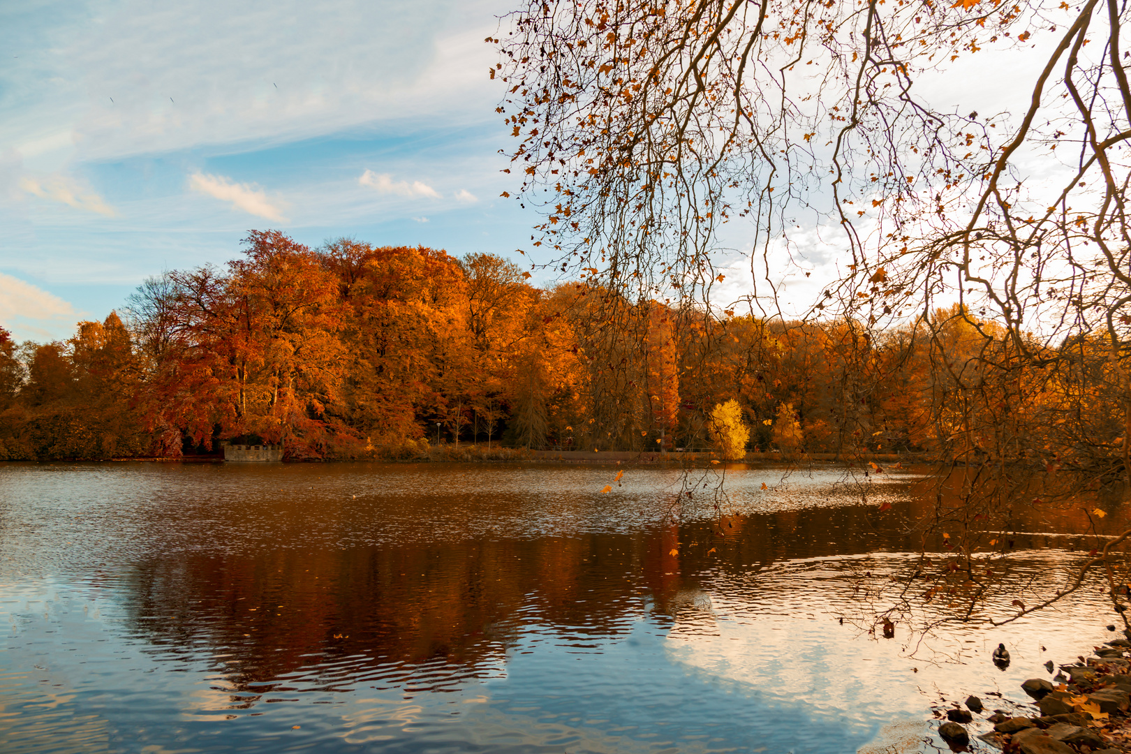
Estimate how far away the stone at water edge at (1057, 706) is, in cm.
545.7
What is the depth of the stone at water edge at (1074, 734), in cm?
484.4
